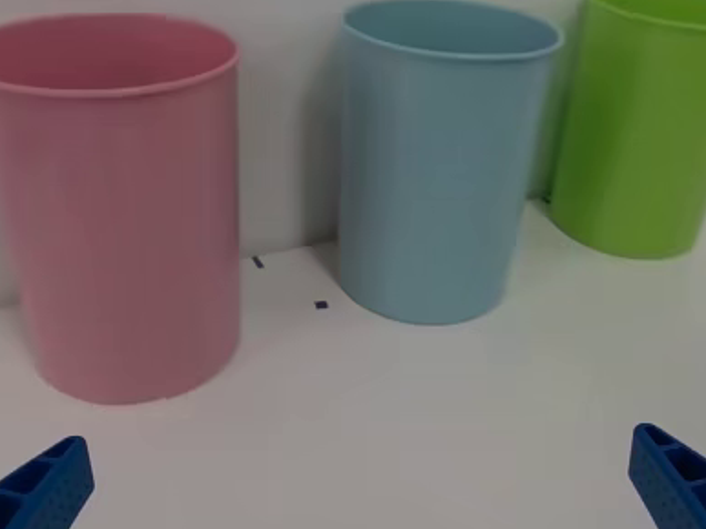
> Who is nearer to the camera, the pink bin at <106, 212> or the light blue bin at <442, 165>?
pink bin
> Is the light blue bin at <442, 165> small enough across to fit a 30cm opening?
Yes
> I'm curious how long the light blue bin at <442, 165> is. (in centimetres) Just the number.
26.8
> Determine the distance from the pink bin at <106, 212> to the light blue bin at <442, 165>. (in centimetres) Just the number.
22.8
